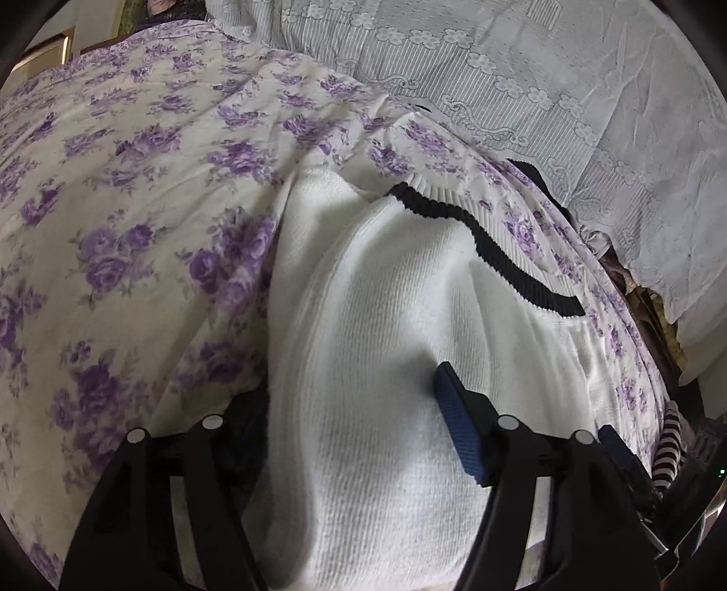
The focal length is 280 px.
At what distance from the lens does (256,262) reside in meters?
0.119

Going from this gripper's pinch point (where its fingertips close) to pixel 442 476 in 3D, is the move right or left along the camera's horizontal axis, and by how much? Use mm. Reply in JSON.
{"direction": "right", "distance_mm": 29}

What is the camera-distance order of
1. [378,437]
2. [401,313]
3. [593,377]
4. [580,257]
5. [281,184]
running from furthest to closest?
[580,257], [593,377], [281,184], [401,313], [378,437]

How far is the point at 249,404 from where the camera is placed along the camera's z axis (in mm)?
79

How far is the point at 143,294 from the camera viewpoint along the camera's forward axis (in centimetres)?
9.3

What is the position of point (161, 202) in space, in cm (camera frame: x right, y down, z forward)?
(-11.0, -5.4, 11.9)

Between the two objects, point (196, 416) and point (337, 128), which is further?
point (337, 128)

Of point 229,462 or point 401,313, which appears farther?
point 401,313

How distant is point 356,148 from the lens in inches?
8.93

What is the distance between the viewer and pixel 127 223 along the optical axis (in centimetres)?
10.4

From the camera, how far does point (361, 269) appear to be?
0.413ft

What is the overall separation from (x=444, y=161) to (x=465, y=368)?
9.86 inches

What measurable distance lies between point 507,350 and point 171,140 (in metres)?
0.267

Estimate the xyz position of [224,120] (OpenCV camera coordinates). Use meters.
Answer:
(-0.115, -0.153, 0.182)

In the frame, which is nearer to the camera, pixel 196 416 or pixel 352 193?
pixel 196 416

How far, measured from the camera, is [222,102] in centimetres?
19.4

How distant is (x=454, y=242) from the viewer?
15.0 cm

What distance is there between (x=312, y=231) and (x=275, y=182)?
0.051 metres

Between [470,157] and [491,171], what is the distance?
3.4 centimetres

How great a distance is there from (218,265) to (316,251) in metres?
0.048

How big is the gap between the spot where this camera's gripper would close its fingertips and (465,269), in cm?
8.9

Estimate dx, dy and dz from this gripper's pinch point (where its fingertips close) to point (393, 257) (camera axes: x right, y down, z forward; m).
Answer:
(0.016, -0.055, 0.002)

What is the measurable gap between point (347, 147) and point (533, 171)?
415mm

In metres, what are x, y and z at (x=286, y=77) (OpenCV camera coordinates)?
(-0.103, -0.309, 0.290)

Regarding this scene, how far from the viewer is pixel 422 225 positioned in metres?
0.155

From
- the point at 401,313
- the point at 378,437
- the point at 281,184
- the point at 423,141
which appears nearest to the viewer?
the point at 378,437

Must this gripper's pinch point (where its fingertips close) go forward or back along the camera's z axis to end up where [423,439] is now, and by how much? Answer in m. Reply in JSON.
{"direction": "back", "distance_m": 0.043}
